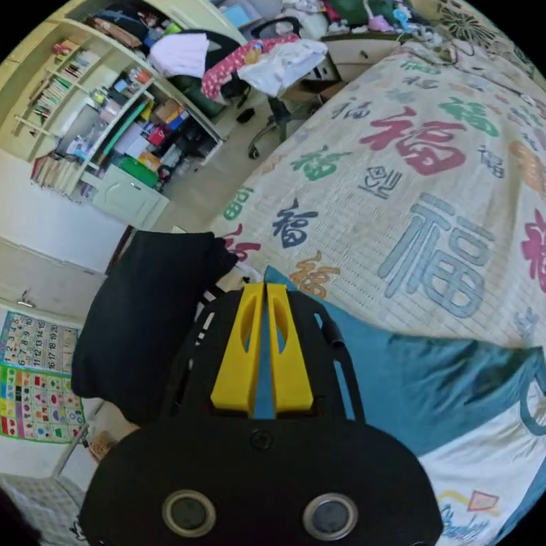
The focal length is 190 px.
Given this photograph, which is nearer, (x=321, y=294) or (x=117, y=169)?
(x=321, y=294)

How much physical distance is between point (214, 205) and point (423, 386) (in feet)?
4.659

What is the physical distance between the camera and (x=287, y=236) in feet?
0.924

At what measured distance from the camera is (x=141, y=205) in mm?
1594

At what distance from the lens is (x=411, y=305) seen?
0.576 ft

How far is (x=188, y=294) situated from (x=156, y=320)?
5.3 cm

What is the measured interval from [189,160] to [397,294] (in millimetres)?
2321

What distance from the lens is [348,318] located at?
20.3 centimetres

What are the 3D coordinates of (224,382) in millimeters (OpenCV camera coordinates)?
(-17, 39, 60)

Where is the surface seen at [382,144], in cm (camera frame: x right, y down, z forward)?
(18.9, -22.5, 26.6)

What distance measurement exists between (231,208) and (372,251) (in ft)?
0.908

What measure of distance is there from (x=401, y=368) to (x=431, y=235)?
157 millimetres

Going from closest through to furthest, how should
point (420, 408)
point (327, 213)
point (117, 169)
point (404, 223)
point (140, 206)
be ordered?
point (420, 408)
point (404, 223)
point (327, 213)
point (117, 169)
point (140, 206)

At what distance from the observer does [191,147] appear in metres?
1.561

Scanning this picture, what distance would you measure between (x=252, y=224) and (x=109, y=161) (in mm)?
1991

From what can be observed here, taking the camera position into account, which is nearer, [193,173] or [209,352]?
[209,352]

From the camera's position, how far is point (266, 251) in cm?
29.0

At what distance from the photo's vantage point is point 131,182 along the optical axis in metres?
1.406

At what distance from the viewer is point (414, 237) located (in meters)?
0.197

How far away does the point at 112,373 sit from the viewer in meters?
0.183

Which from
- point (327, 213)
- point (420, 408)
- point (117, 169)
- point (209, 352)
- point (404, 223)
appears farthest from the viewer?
point (117, 169)

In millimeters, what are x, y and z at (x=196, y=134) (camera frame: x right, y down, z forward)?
(-692, -1318, 1474)
